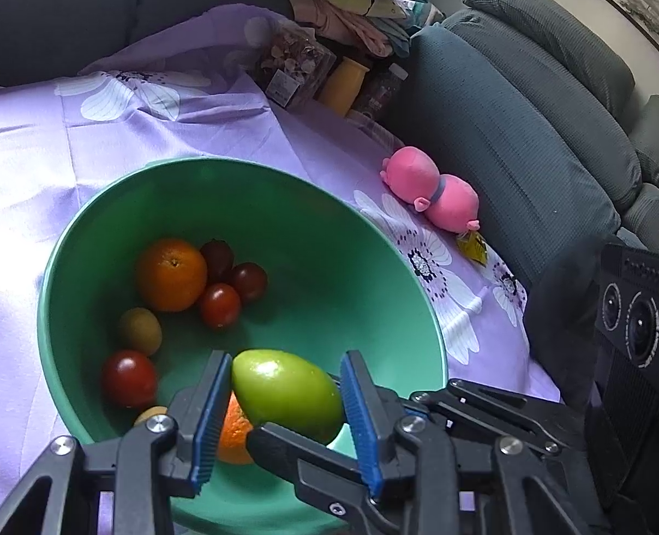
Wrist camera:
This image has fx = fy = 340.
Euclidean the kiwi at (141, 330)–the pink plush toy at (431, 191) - 44.0 centimeters
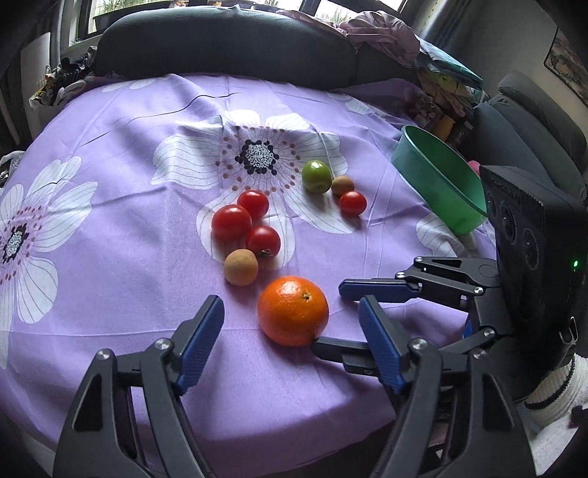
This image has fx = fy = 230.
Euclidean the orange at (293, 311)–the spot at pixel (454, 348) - 9.0 centimeters
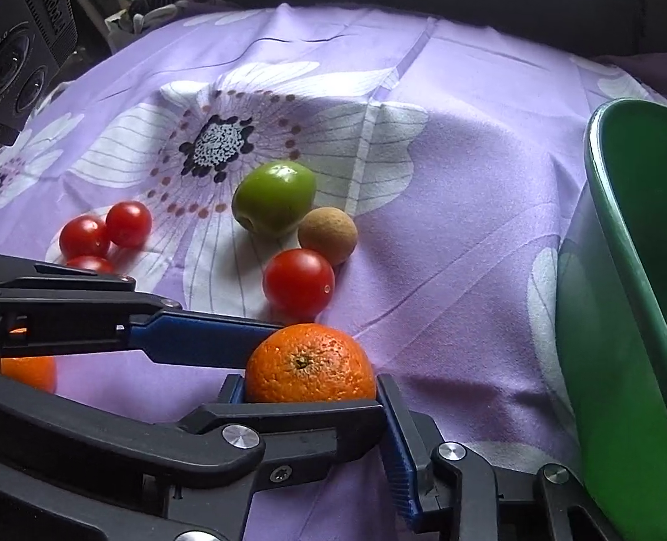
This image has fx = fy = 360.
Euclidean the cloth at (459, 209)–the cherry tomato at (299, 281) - 7.3 centimeters
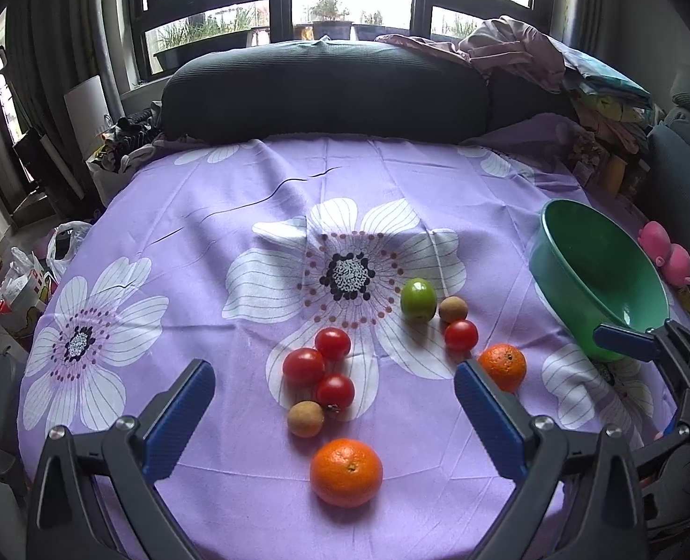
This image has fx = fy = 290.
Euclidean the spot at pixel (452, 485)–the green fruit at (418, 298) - 15.0 centimeters
